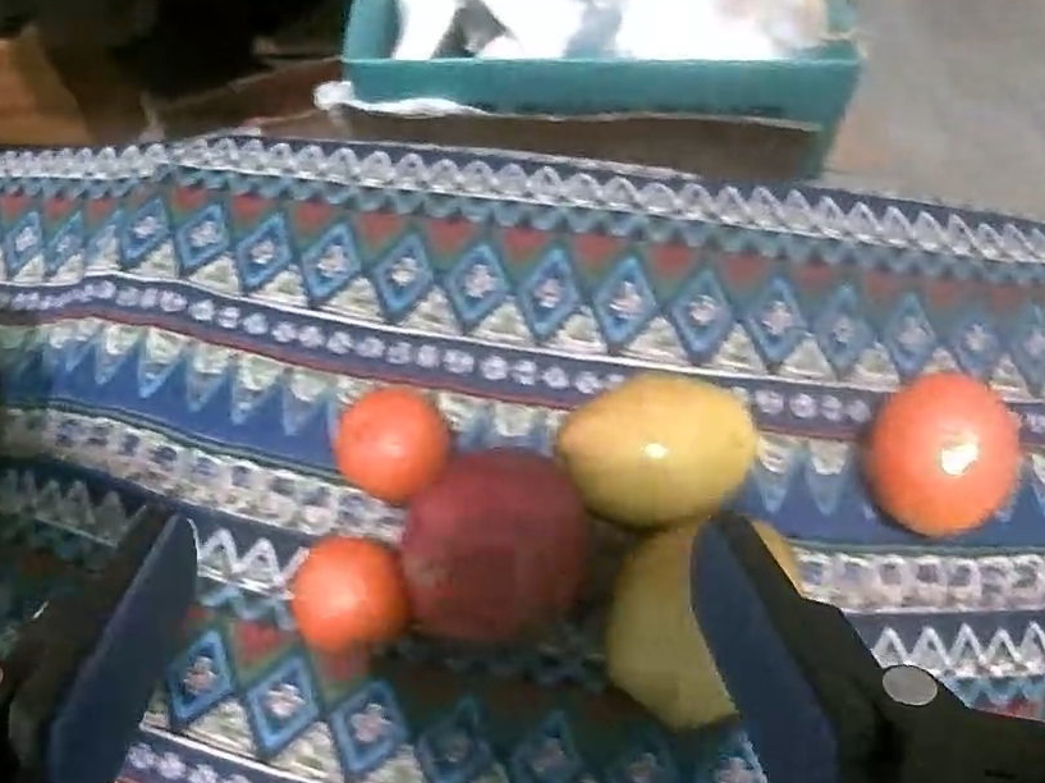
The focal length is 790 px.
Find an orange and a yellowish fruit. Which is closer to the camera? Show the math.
Orange: pixel (392, 442), depth ~ 30.4 cm
Yellowish fruit: pixel (661, 662), depth ~ 23.6 cm
Depths: 23.6 < 30.4
Closer to the camera: yellowish fruit
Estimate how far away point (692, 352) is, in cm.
34.9
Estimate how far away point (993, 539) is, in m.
0.28
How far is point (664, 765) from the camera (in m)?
0.26
